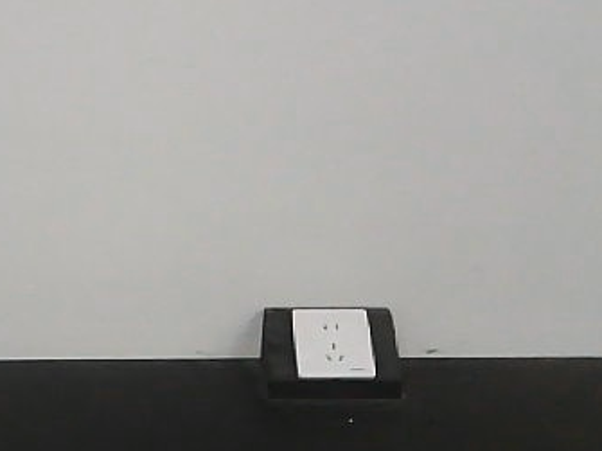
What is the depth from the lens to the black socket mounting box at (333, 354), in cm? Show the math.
True size: about 11.0 cm
Edge pixels: (333, 308), (333, 401)
Size in pixels = 401 - 308 = 93 px
Focal length: about 880 px
Distance from the camera = focal length * true size / size in pixels = 880 * 11.0 / 93 = 104.1 cm
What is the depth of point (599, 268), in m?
1.021
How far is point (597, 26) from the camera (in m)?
0.902
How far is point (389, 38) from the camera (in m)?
0.903
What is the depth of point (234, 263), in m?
1.005
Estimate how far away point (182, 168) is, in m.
0.958
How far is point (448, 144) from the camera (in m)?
0.947
